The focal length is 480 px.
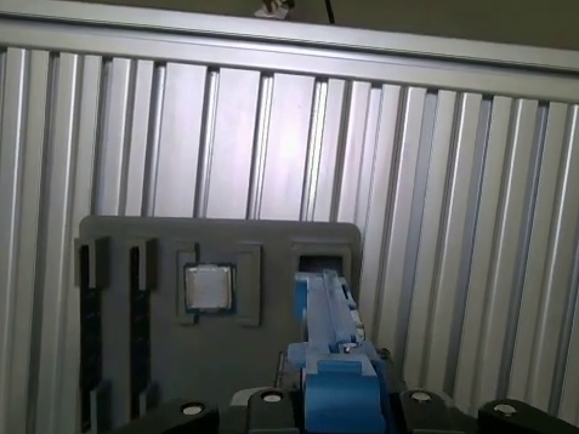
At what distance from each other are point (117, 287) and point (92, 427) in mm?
100

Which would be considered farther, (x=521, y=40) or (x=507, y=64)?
(x=521, y=40)

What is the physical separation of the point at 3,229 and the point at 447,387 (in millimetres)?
354

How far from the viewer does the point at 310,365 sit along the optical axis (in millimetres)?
131

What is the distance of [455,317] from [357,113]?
165 millimetres

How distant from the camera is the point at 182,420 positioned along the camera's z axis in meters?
0.101

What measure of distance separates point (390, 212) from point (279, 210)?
0.080 metres

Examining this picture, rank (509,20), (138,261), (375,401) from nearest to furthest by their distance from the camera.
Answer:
(375,401), (138,261), (509,20)

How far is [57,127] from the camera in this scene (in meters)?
0.356

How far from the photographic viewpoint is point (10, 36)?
35.5cm

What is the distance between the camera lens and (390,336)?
35.1 centimetres

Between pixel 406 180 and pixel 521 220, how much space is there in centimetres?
8.8

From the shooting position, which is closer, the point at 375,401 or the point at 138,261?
the point at 375,401

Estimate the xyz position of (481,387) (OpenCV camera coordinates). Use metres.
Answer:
(0.143, 0.127, 0.349)

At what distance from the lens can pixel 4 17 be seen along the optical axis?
35.5 centimetres

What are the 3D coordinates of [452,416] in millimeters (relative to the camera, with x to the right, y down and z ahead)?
(40, 49, 116)

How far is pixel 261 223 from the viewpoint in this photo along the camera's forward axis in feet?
1.133

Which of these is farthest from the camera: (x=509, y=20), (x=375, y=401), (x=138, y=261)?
(x=509, y=20)

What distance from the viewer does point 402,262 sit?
0.348 metres

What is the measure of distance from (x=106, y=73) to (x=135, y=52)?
2.7cm

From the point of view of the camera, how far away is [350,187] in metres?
0.347

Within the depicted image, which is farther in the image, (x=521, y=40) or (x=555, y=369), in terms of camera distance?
(x=521, y=40)

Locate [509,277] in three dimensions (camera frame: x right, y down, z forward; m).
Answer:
(0.160, 0.044, 0.344)
